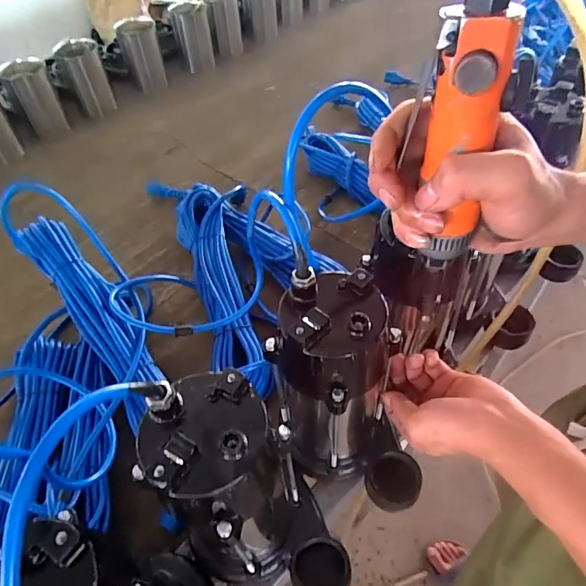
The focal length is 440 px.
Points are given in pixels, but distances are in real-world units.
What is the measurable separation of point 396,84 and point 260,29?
0.622 meters

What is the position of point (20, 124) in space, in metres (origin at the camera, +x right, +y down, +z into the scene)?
(-0.621, -0.383, 1.032)

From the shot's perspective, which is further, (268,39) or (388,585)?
(268,39)

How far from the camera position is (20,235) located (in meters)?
0.571

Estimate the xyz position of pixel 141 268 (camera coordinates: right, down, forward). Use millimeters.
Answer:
(-246, -39, 727)

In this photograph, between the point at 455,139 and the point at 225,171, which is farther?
the point at 225,171

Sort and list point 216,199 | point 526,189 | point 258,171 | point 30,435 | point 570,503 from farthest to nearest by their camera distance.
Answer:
point 258,171
point 216,199
point 30,435
point 570,503
point 526,189

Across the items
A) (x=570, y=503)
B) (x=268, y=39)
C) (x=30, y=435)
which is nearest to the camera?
(x=570, y=503)

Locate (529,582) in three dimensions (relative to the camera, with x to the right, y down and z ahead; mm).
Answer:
(246, 301, 448)

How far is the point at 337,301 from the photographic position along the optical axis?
1.176 ft

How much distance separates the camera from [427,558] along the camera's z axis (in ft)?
3.612

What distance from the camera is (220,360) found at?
0.554 meters

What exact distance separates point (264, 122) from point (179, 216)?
0.437 m

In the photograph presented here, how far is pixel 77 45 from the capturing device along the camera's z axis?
3.300ft

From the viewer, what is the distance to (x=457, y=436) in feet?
1.155

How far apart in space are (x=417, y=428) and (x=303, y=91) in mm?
951

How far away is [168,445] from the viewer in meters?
0.269

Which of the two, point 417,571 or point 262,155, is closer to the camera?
point 262,155

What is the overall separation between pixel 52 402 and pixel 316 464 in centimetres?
32.6

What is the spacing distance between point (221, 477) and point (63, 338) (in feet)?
1.450

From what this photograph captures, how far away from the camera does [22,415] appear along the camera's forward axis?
0.510 meters

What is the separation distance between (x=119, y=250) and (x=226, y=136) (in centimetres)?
37.3

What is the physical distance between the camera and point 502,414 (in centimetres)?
34.9
